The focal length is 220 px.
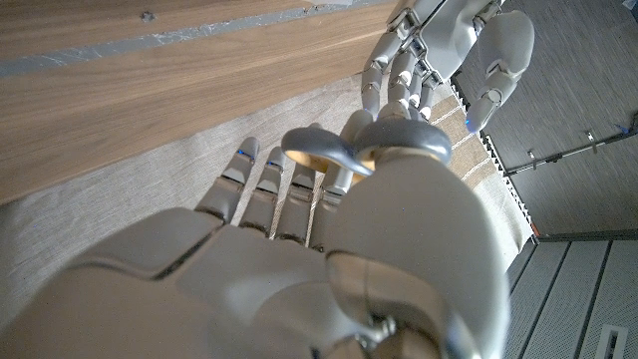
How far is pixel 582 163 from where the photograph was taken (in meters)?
1.467

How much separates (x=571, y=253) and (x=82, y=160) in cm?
253.2

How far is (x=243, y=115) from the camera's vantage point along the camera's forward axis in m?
0.574

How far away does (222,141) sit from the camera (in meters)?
0.541

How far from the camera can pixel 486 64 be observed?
0.212 metres

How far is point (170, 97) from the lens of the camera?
377mm

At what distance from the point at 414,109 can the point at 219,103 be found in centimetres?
40.4

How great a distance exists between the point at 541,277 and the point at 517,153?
84.8 cm

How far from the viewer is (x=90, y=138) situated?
1.167 ft

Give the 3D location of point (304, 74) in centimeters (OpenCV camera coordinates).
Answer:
(-4.7, -26.7, 56.7)

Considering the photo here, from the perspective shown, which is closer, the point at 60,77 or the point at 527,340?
the point at 60,77

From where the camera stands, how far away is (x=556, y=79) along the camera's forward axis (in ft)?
4.648

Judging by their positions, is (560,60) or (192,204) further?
(560,60)

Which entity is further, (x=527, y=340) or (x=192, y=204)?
(x=527, y=340)

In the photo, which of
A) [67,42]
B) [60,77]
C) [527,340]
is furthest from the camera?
[527,340]

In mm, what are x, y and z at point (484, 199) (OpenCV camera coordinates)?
(603, 44, 823)

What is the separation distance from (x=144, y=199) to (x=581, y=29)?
2.195m

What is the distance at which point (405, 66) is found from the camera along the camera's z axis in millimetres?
224

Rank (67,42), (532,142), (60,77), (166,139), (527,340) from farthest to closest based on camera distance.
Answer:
1. (532,142)
2. (527,340)
3. (166,139)
4. (60,77)
5. (67,42)

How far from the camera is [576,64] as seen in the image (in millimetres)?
1332

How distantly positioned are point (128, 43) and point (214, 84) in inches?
6.00

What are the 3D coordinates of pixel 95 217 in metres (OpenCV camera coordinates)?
(-0.430, 0.054, 0.418)

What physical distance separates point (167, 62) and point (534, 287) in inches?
86.37
